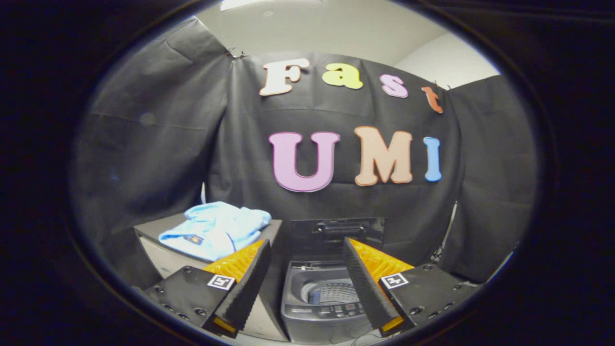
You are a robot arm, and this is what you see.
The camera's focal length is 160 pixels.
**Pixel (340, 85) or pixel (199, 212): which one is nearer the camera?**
pixel (199, 212)

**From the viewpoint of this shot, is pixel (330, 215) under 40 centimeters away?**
no

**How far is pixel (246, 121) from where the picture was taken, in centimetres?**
68.9 centimeters

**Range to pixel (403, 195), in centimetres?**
71.6 centimeters

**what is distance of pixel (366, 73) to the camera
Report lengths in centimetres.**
68.7 centimeters

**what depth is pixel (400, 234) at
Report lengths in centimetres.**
72.4 centimeters

